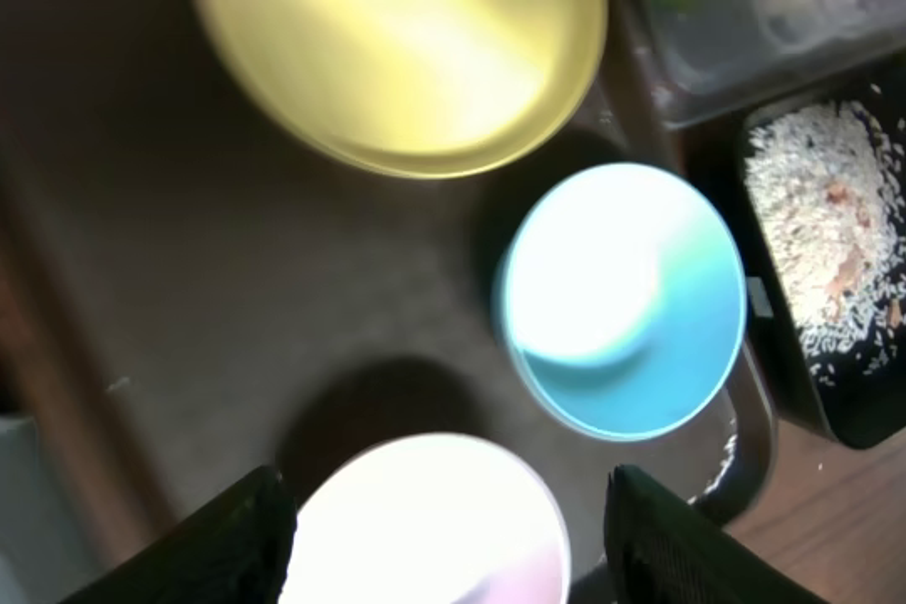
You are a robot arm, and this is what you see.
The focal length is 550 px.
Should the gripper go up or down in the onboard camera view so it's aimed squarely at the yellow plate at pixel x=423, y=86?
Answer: Up
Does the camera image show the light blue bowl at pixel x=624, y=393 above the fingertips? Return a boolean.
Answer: True
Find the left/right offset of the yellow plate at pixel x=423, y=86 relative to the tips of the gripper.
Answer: Left by 8 mm
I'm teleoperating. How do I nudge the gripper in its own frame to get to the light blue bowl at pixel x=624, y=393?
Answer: Right by 91 mm, down by 85 mm and forward by 150 mm
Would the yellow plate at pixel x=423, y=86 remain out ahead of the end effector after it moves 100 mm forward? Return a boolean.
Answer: True
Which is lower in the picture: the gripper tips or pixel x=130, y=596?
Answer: Pixel x=130, y=596
